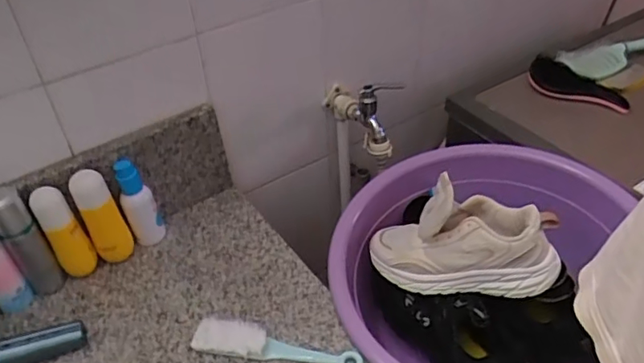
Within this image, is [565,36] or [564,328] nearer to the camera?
[564,328]

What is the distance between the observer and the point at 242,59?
35.49 inches

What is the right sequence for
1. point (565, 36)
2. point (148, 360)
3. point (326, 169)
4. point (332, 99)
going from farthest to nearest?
point (565, 36) > point (326, 169) > point (332, 99) > point (148, 360)

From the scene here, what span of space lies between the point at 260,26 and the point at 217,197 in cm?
27.1

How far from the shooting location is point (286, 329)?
2.276 ft

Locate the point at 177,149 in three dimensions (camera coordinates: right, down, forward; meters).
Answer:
(-0.212, -0.047, 0.811)

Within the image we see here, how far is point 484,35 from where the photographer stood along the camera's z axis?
111.9 cm

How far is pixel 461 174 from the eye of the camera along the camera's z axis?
0.860 m

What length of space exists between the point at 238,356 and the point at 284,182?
403 millimetres

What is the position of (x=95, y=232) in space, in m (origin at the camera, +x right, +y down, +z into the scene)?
(-0.308, 0.069, 0.752)

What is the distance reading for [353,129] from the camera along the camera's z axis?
968mm

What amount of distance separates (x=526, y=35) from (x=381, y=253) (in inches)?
26.15

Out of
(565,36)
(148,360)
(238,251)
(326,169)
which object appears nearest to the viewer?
(148,360)

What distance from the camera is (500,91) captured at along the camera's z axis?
98.9 centimetres

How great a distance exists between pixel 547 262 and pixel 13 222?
2.187 ft

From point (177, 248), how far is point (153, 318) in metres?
0.121

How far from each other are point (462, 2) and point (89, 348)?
89.7cm

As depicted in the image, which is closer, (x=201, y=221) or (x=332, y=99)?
(x=201, y=221)

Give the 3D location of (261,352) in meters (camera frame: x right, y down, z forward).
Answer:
(-0.072, 0.203, 0.655)

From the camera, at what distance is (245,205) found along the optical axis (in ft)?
2.844

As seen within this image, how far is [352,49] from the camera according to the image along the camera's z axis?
3.563 feet

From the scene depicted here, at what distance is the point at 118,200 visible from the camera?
2.528ft
